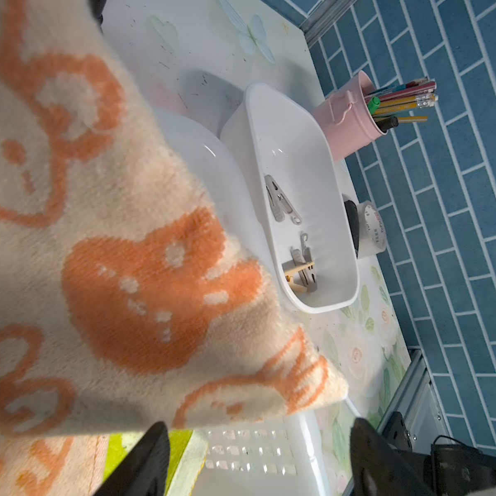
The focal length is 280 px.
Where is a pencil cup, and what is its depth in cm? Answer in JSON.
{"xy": [344, 120], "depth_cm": 40.4}
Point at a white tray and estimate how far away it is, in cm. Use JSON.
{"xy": [326, 180], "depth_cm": 37.6}
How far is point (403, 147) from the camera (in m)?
0.57
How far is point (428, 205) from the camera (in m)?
0.57
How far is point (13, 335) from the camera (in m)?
0.10
